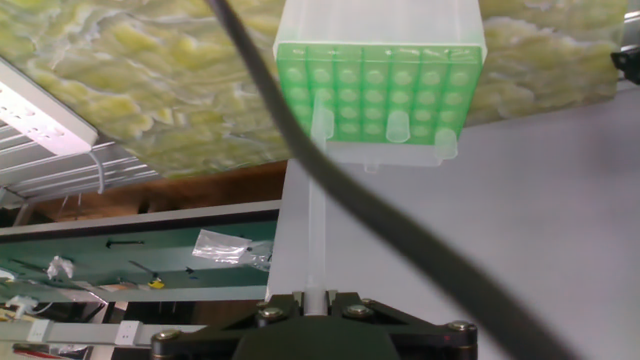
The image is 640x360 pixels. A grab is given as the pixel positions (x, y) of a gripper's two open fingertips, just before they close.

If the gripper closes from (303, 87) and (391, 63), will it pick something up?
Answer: No

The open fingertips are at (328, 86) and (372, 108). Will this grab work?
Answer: No

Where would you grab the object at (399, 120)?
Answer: [[370, 120], [426, 120]]

